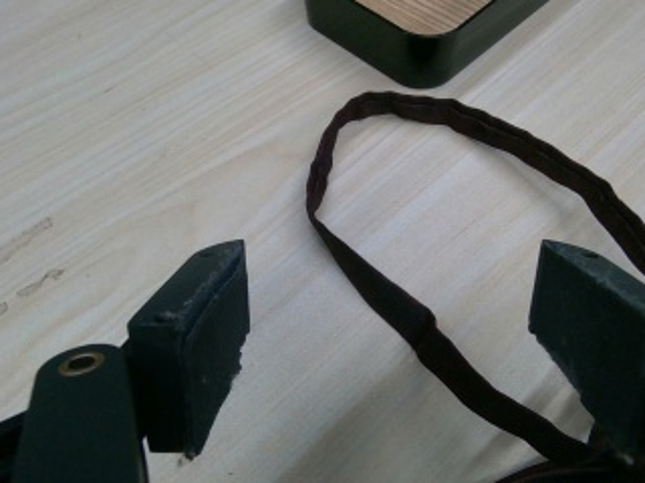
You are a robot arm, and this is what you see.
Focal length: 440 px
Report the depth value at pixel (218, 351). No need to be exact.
Looks like 8 centimetres.
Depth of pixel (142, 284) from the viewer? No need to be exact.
Maybe 18 centimetres.
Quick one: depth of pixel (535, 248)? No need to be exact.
Roughly 17 centimetres from the viewpoint.
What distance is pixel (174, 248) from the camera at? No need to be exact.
Somewhere near 18 centimetres.
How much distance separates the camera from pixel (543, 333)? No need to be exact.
Around 9 centimetres.
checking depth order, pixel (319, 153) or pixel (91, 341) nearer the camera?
Pixel (91, 341), it seems.
